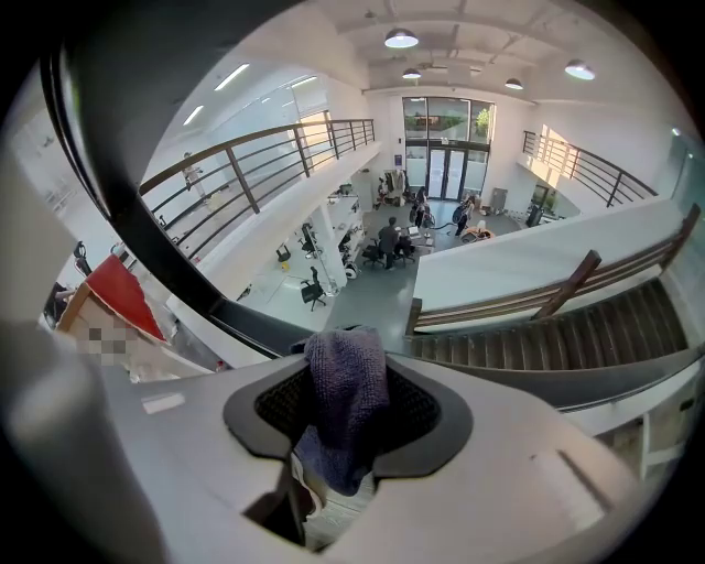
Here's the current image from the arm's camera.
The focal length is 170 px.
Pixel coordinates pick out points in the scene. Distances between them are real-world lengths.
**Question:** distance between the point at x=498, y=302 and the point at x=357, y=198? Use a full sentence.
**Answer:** Measured in 3D, the distance from the point at x=498, y=302 to the point at x=357, y=198 is 4.25 metres.

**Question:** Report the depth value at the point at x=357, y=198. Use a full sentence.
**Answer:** Along the camera's viewing axis, the point at x=357, y=198 is 4.63 metres out.

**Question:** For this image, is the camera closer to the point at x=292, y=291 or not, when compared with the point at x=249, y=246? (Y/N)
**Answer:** N

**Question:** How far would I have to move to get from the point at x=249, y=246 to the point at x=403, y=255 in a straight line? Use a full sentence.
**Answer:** The straight-line distance between the point at x=249, y=246 and the point at x=403, y=255 is 3.59 metres.

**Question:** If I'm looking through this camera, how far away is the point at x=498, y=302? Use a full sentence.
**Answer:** The distance between the lens and the point at x=498, y=302 is 1.75 metres.

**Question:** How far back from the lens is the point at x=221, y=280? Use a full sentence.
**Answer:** The image puts the point at x=221, y=280 at a depth of 1.23 metres.

